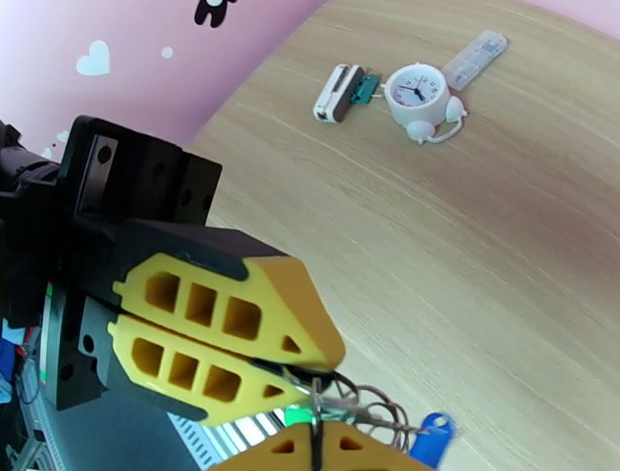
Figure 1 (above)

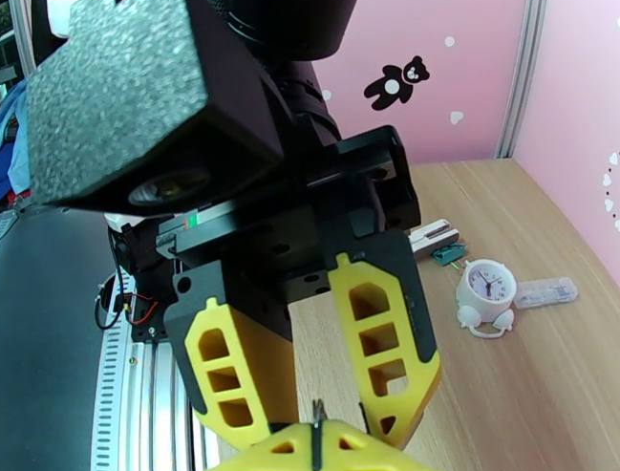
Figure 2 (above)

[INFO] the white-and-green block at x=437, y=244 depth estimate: 61.5 centimeters
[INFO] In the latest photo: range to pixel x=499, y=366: 47.1 centimeters
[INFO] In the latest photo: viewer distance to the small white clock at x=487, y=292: 53.3 centimeters
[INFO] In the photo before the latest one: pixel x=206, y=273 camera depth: 10.4 centimeters
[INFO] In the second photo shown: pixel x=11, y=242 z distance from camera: 64.7 centimeters
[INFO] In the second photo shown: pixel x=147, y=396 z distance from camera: 44.5 centimeters
